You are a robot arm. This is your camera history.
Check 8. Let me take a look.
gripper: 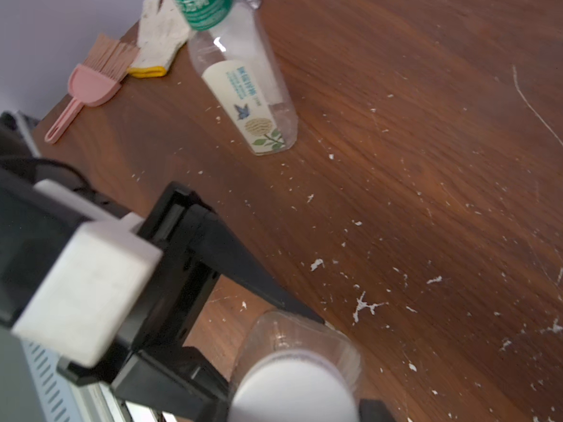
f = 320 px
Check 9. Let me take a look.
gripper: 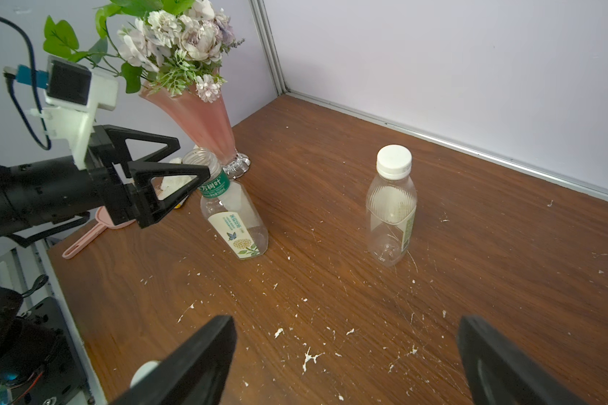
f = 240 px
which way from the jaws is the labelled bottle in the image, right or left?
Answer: right
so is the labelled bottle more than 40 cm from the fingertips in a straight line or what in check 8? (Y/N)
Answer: N
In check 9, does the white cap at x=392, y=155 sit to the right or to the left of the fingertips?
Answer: right
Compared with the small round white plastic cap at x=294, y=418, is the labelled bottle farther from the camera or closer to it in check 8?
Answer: farther
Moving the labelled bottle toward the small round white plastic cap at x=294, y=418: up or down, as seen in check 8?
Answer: down
